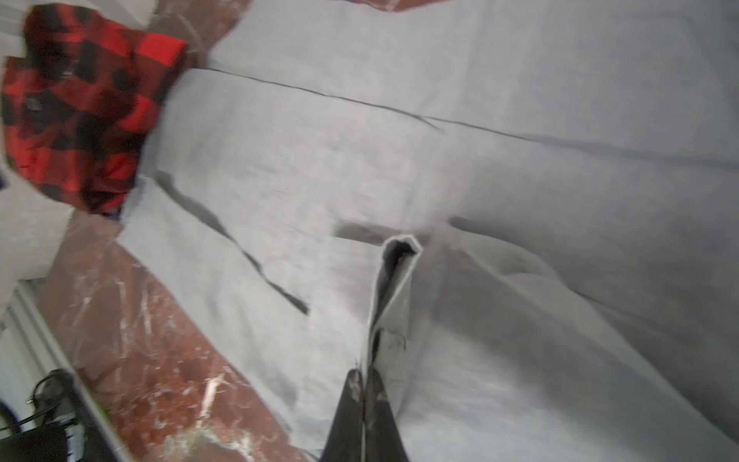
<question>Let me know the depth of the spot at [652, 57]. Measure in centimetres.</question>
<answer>15.1 cm</answer>
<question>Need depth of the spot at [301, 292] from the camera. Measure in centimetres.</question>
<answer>21.7 cm</answer>
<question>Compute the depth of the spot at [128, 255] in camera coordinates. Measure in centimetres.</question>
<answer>33.7 cm</answer>
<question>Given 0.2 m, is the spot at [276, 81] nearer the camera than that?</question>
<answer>no</answer>
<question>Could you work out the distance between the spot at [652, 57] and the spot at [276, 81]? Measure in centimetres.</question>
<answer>28.9 cm</answer>
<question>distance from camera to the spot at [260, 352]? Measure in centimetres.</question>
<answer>22.3 cm</answer>
